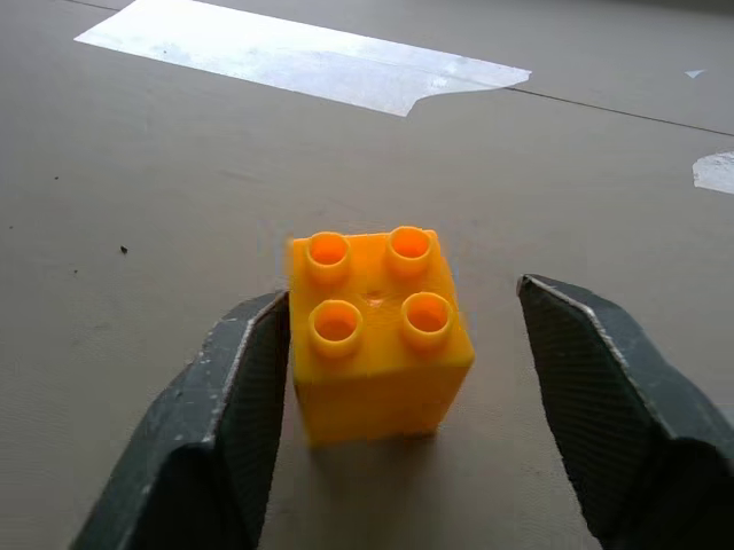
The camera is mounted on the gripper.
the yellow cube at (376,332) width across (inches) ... 1.3
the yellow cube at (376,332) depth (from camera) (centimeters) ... 8.4
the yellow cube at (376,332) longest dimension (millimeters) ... 46
